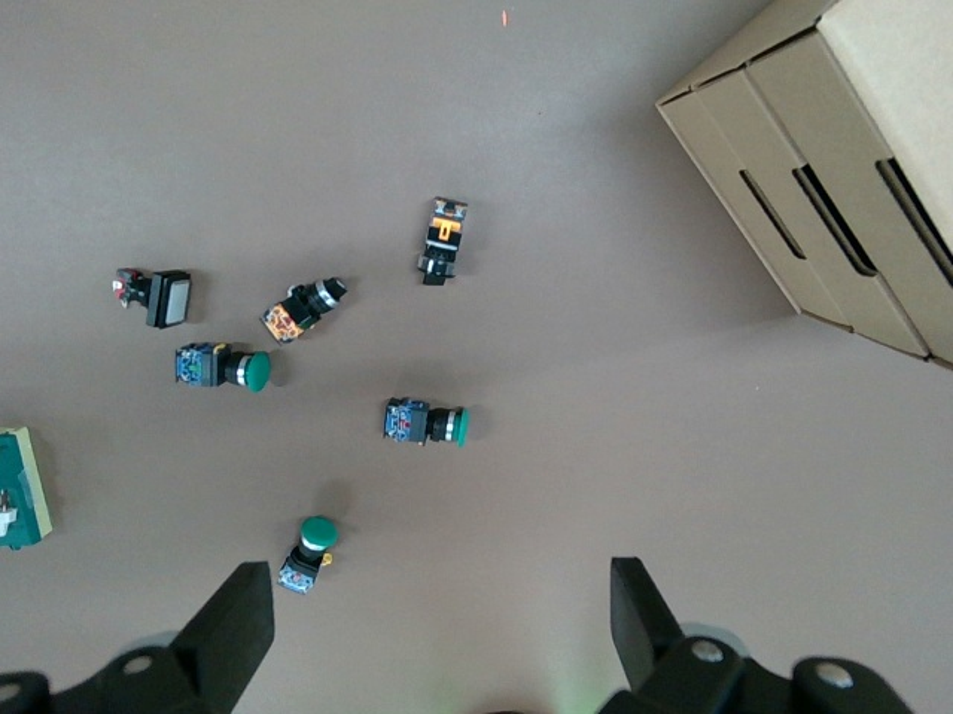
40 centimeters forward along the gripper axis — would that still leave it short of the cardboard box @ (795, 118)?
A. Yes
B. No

B

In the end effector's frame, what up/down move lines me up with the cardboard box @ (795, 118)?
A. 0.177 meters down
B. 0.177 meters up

B

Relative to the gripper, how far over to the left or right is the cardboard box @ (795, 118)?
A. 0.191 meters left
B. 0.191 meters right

B

